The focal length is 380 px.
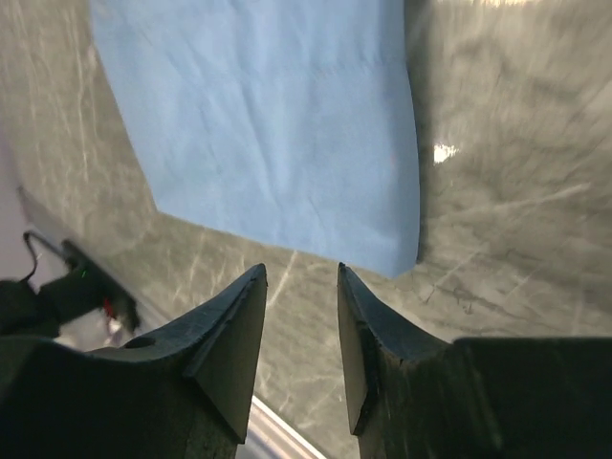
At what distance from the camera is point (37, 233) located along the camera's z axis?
0.693 metres

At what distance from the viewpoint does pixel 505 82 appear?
0.132m

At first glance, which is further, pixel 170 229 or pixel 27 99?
pixel 27 99

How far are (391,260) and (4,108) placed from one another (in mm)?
649

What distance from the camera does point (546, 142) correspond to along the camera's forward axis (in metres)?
0.130

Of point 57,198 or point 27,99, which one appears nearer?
point 27,99

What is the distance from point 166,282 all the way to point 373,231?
0.288 m

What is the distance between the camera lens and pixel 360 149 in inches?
6.19

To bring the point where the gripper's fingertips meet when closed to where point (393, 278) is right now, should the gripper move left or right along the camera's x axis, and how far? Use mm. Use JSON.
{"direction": "right", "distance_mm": 47}

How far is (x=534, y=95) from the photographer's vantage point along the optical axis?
5.03 inches

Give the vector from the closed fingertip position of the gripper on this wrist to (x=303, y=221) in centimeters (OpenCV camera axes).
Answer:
(0.0, -2.2, 4.9)

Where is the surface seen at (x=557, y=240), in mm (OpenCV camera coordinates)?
(91, 5, 139)

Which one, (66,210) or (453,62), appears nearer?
(453,62)

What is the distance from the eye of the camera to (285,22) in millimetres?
145

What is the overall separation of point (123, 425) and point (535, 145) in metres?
0.144

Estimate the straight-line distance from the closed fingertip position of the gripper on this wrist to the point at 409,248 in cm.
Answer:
5.6

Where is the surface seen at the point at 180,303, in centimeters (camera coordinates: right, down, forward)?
(-13.9, 7.9, 38.9)

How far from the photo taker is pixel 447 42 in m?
0.139

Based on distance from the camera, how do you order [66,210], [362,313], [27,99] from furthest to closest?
[66,210] > [27,99] > [362,313]

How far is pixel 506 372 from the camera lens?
0.104 feet

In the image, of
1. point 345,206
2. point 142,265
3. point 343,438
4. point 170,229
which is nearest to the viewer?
point 345,206

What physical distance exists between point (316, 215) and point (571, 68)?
11.7 centimetres

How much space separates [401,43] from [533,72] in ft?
0.154

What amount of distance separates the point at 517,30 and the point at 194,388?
142mm

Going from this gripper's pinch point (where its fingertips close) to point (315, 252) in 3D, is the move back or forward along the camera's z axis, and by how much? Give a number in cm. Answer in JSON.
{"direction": "forward", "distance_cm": 5.7}

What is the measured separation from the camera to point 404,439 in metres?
0.055

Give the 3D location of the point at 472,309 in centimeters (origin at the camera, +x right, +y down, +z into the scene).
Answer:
(7.3, 3.8, 17.3)
